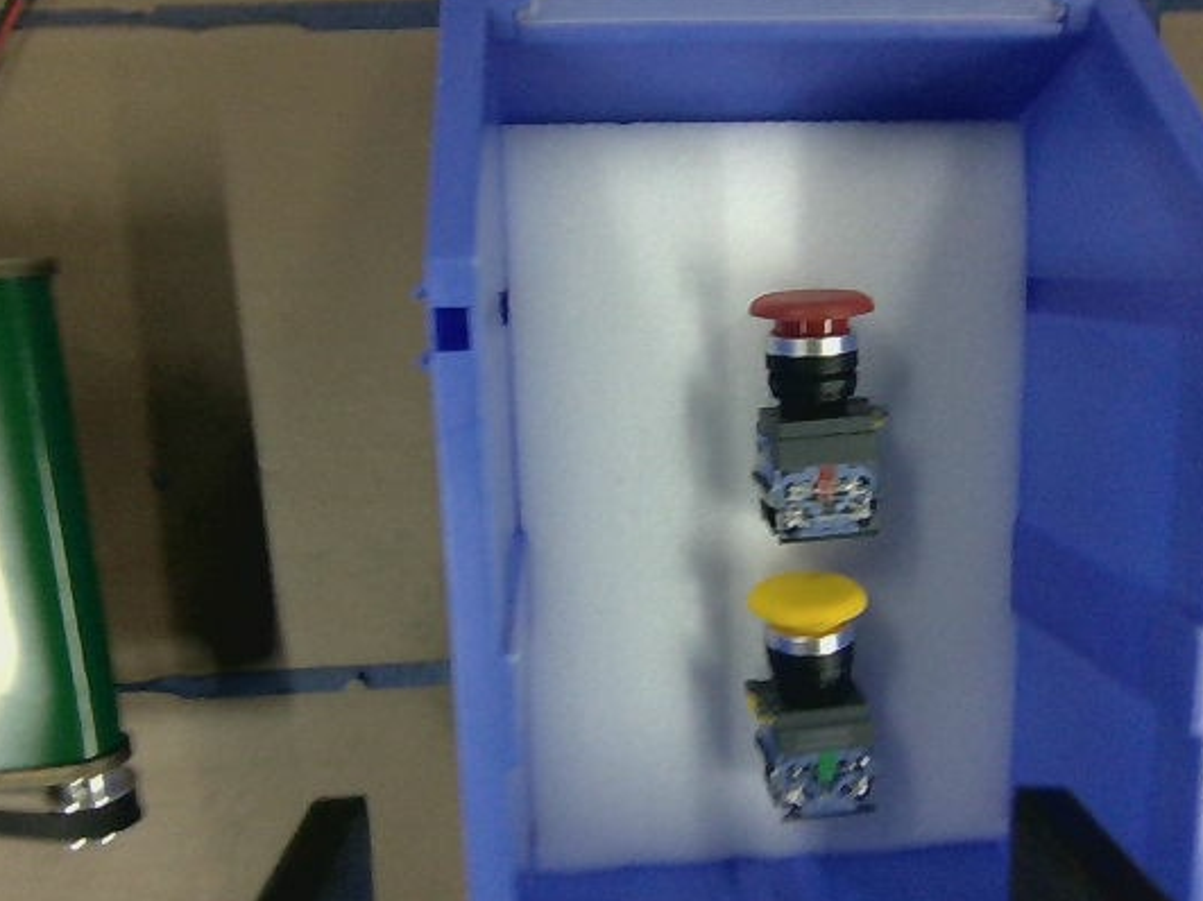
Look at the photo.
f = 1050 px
The estimated length of the yellow button is thirty-eight millimetres.
